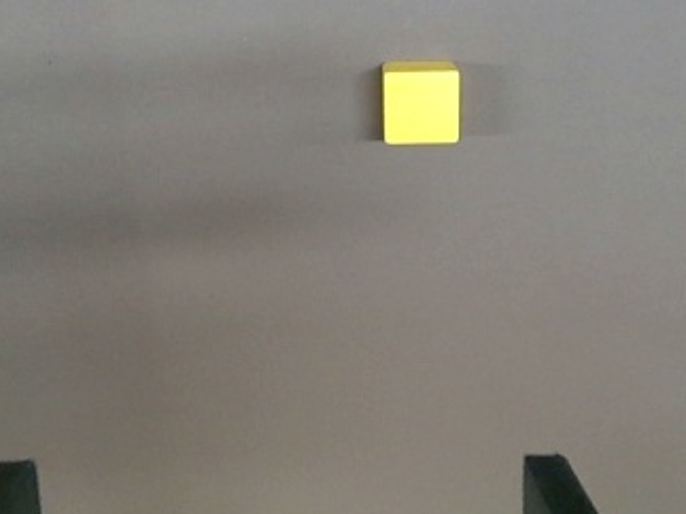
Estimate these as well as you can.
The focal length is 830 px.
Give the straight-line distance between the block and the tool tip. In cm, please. 41.0
